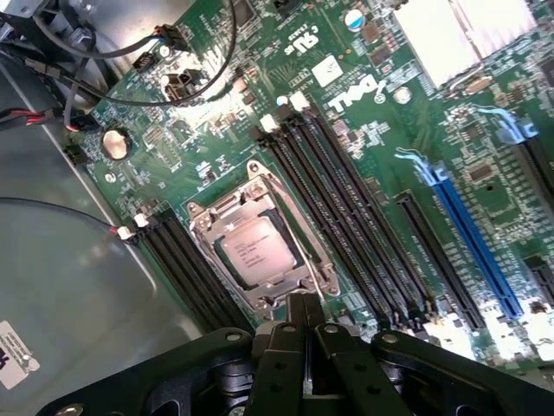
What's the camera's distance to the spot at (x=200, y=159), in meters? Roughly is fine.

0.23

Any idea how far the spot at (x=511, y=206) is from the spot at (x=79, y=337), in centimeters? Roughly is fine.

26

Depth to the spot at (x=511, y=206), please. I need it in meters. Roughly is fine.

0.18

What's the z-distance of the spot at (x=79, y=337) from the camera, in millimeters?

202

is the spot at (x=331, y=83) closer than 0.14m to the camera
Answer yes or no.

no

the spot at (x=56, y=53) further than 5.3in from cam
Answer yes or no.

yes

